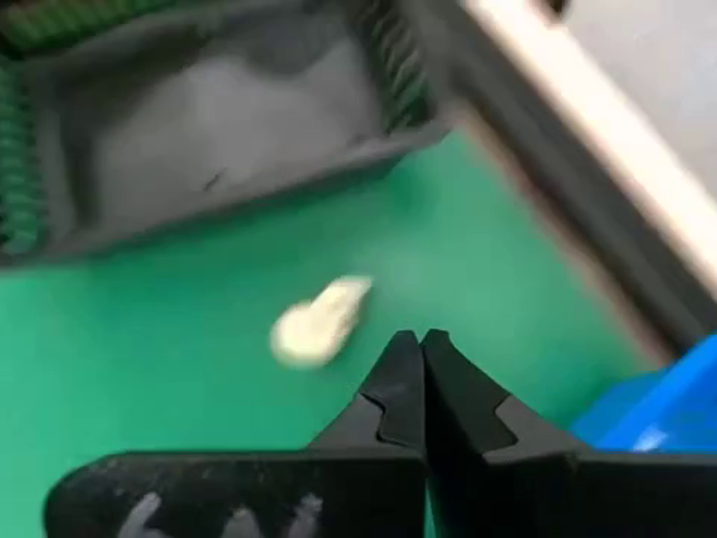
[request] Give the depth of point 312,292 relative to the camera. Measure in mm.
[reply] About 173 mm.
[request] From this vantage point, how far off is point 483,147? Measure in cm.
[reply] Maybe 17.3 cm.
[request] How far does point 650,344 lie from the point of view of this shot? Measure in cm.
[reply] The depth is 15.7 cm.
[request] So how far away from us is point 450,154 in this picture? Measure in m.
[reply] About 0.175 m.
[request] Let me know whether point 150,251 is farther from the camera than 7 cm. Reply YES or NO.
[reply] YES
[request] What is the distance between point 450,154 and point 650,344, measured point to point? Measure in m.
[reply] 0.094 m
